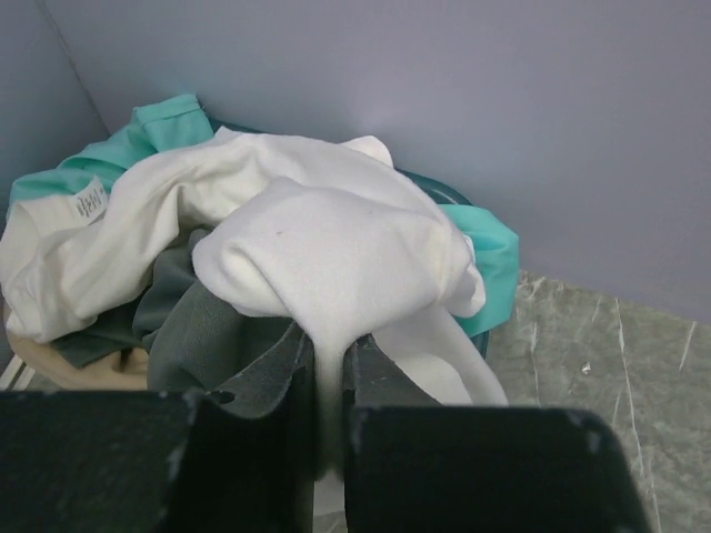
the depth at point (x=650, y=418)?
The camera sees point (x=650, y=418) at a depth of 16.9 inches.
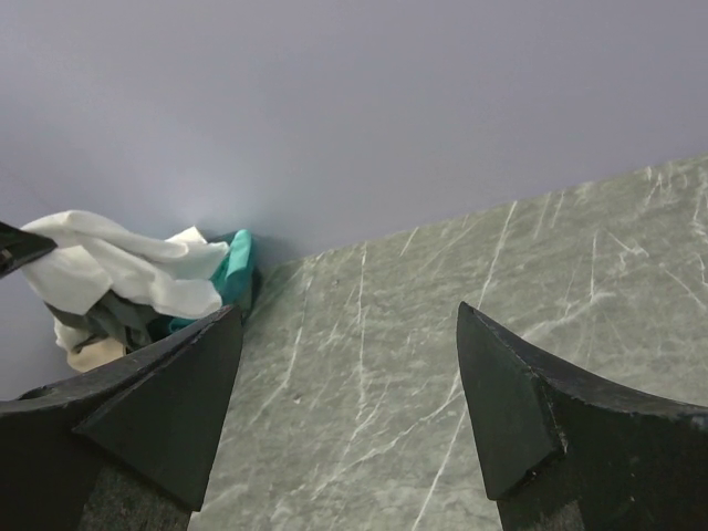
the depth at point (x=480, y=118)?
The camera sees point (x=480, y=118) at a depth of 21.4 inches.
